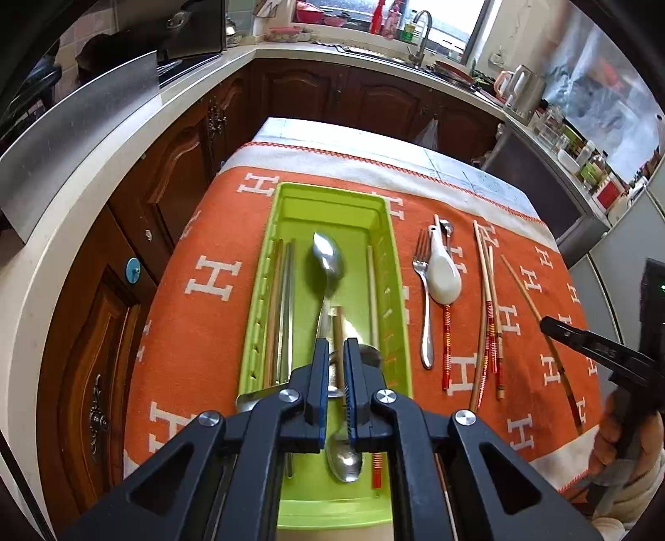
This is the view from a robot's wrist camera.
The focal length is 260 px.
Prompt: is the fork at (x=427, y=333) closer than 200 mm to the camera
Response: No

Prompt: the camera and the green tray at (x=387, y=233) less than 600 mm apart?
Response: Yes

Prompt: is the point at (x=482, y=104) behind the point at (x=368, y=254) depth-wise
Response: Yes

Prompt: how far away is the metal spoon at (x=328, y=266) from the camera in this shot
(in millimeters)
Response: It's about 241 mm away.

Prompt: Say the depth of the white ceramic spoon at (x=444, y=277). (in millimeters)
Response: Approximately 263 mm.

